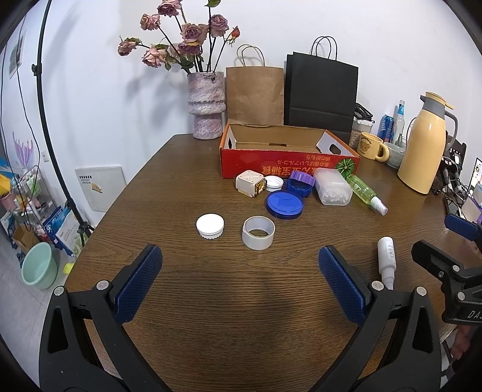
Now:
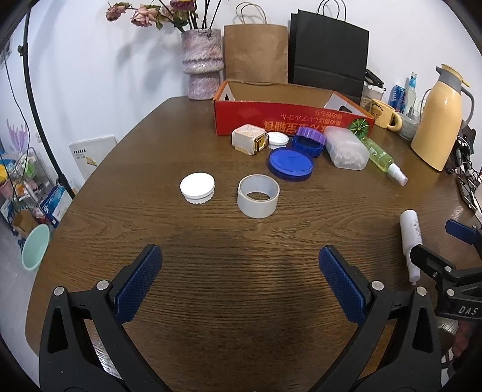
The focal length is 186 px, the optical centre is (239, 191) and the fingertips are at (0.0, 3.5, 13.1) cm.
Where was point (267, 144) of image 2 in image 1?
[265, 187]
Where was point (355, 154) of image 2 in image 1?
[339, 192]
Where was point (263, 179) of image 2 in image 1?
[262, 220]
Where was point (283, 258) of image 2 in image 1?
[278, 279]
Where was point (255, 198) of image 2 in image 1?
[256, 235]
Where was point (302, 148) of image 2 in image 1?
[294, 190]
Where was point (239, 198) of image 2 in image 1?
[243, 235]
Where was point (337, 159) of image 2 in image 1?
[324, 198]
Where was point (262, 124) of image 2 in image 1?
[260, 169]
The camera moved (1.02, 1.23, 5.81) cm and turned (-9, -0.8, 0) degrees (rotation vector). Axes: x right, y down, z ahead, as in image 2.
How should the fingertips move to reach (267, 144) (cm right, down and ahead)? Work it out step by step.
Match in image 1: (265, 187)
Lens distortion: too large to triangulate
Estimated depth ~ 29.6 cm
Right of the camera ~ 4.7 cm
Down from the camera ~ -7.7 cm
Offset = (right, down, depth) - fingertips = (4.7, -7.7, 29.6) - (0.0, 3.5, 13.1) = (4.7, -11.2, 16.5) cm
Between the fingers? no
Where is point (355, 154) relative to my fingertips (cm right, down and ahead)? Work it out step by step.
Match in image 1: (339, 192)
Lens distortion: too large to triangulate
Estimated depth ~ 24.8 cm
Right of the camera ~ 18.2 cm
Down from the camera ~ -5.9 cm
Offset = (right, down, depth) - fingertips = (18.2, -5.9, 24.8) - (0.0, 3.5, 13.1) = (18.2, -9.4, 11.7) cm
Between the fingers? no
